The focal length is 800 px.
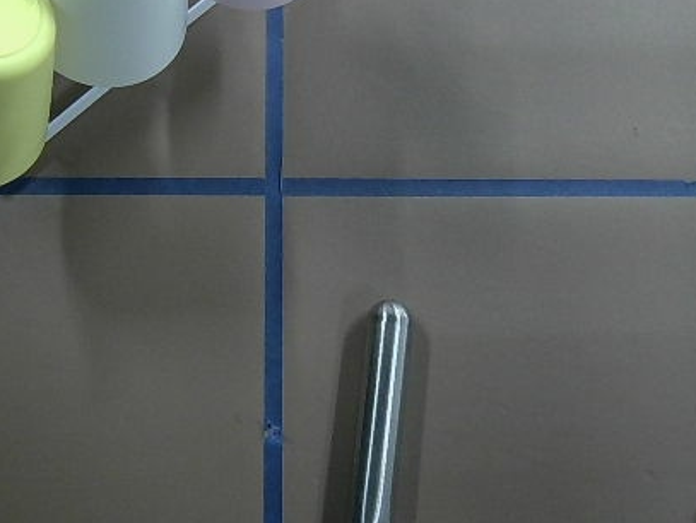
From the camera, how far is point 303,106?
0.443 metres

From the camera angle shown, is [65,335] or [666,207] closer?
[65,335]

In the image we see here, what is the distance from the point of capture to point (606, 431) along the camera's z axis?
44.5cm

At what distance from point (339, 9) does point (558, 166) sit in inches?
5.99

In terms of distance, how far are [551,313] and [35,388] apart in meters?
0.284

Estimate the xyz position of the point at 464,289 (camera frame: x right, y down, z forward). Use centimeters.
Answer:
(6.4, 1.6, 44.4)

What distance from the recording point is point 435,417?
0.438 metres

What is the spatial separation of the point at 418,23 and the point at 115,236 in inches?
8.18

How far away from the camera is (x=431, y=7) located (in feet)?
1.483

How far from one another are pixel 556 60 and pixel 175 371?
276 mm

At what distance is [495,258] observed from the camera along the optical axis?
0.446 metres

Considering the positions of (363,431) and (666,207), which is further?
(666,207)

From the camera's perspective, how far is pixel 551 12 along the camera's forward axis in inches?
18.00

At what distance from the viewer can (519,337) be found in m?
0.445

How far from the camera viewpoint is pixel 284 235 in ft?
1.436

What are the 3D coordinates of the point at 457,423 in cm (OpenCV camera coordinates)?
(5.9, 8.8, 43.9)

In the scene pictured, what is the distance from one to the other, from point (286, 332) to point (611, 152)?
0.209 m

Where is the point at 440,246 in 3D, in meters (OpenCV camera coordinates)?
(0.051, -0.008, 0.444)

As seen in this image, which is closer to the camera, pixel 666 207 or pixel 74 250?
pixel 74 250

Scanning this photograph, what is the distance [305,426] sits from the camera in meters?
0.432

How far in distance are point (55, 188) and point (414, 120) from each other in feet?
0.664
